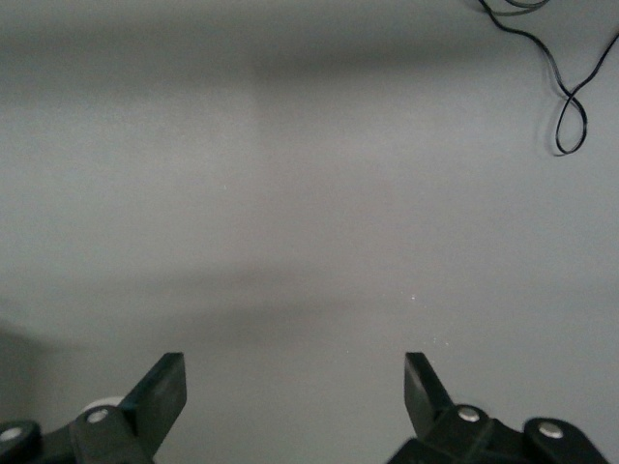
Q1. How much distance separates the camera from the surface at (375, 277) (metres)? Format: JSON
A1. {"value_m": 0.528}

Q2. Estimate the camera's range to the surface at (256, 304). Report lengths in metres. Format: JSON
A2. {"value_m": 0.544}

Q3. Distance of the surface at (194, 342) from the lens (metres)? Format: JSON
A3. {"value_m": 0.559}

Q4. From the camera, how far is the surface at (507, 314) (metres)? Format: JSON
A4. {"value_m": 0.527}

Q5. what depth is the surface at (568, 391) at
Report lengths in metres. Format: JSON
A5. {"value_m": 0.541}

